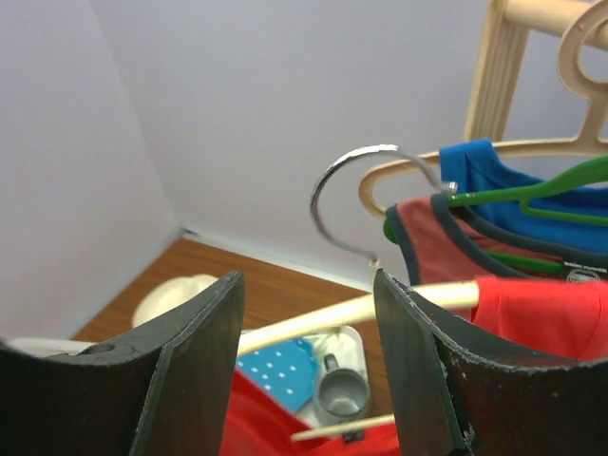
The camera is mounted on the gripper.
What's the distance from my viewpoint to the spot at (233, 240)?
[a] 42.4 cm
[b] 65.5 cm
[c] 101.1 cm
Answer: [c]
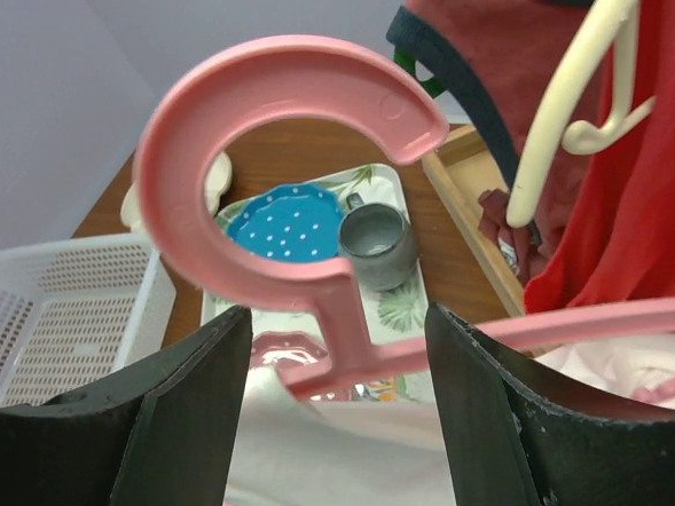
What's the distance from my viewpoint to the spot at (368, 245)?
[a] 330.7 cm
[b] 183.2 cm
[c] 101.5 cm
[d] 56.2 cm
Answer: [d]
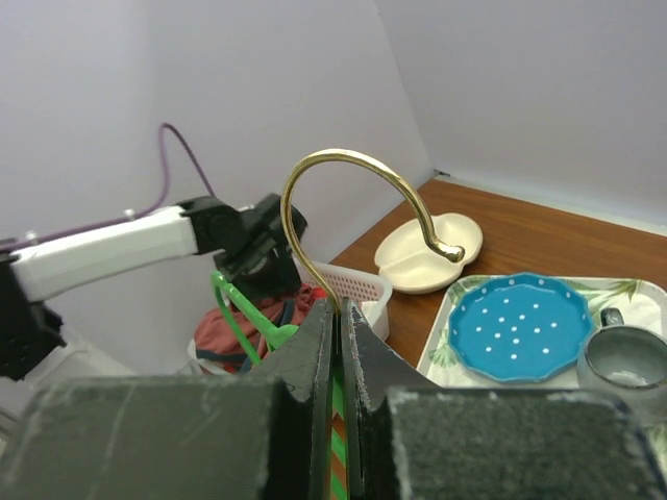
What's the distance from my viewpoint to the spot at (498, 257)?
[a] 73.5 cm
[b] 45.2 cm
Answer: [a]
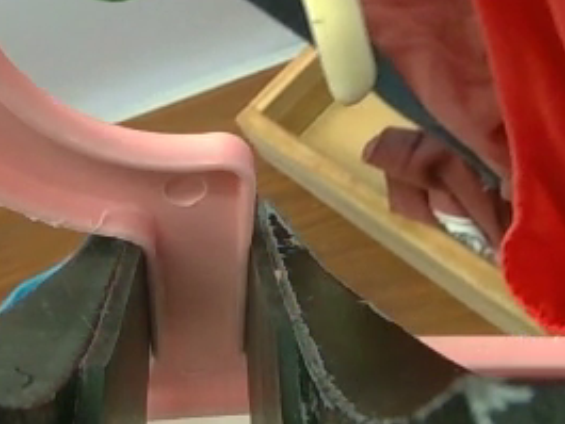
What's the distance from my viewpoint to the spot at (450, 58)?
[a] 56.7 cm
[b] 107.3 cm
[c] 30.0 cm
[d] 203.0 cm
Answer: [c]
